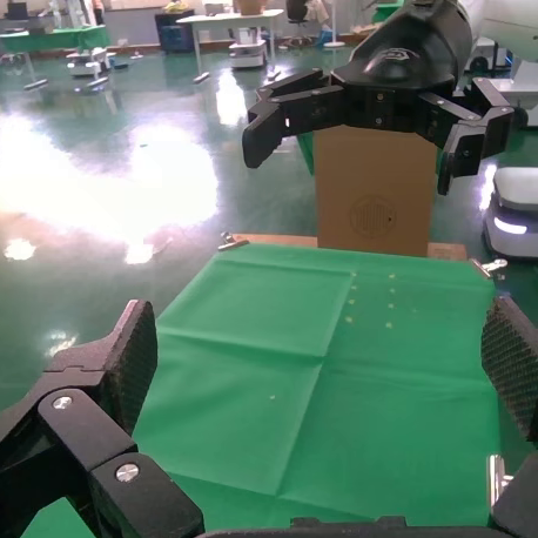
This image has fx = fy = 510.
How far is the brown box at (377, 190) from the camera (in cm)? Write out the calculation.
Actual size ≈ 40.7 cm
Opposite edges: (315, 185), (434, 195)
Size in pixels = √((434 - 315)² + (195 - 185)²) = 119 px
Depth = focal length × actual size / size in pixels = 510 × 40.7 / 119 = 174.4 cm
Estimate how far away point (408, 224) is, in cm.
180.3
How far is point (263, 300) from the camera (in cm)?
96.2
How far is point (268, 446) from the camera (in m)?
0.686
